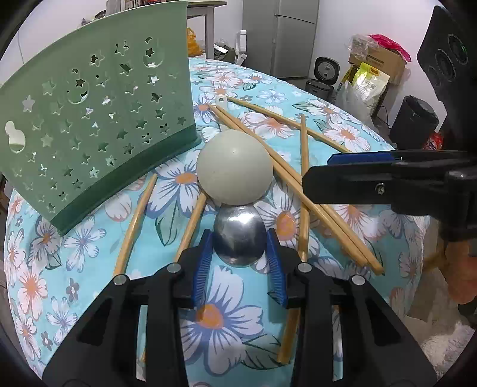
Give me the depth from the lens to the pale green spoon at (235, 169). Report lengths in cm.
11.9 cm

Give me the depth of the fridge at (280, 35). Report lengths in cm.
127.3 cm

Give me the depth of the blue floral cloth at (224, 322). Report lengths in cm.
8.3 cm

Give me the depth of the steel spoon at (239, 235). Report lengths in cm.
11.2 cm

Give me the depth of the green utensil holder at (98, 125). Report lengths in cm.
9.8 cm

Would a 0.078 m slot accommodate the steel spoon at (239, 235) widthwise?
yes

